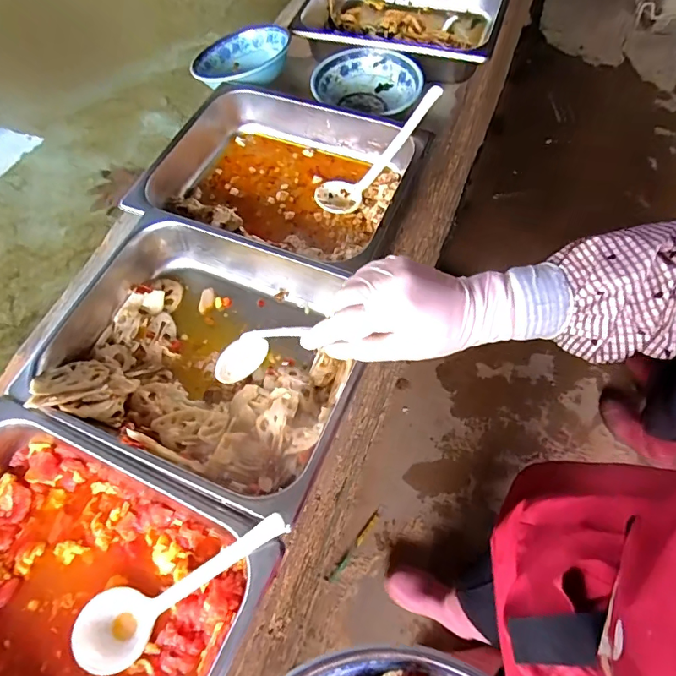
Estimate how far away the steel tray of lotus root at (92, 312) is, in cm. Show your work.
Endpoints: (69, 285), (341, 422)
Actual span ≈ 33.1 cm
Span in the image = √((341 − 69)² + (422 − 285)²) = 305 px
Focal length ≈ 470 px
Depth = focal length × actual span ÷ span in the image = 470 × 33.1 ÷ 305 = 51.0 cm
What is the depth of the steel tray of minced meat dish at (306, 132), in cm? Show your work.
Endpoints: (120, 207), (427, 136)
Actual span ≈ 42.3 cm
Span in the image = √((427 − 120)² + (207 − 136)²) = 315 px
Depth = focal length × actual span ÷ span in the image = 470 × 42.3 ÷ 315 = 63.1 cm
